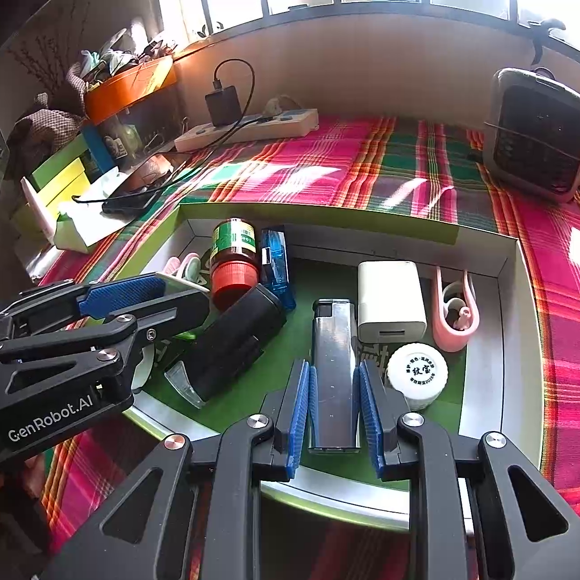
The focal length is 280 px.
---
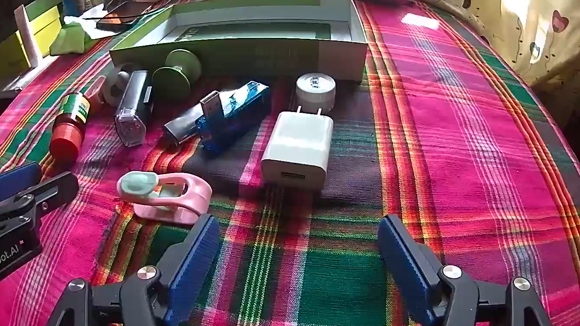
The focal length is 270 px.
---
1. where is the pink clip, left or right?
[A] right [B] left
[B]
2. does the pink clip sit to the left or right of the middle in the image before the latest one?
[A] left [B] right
[B]
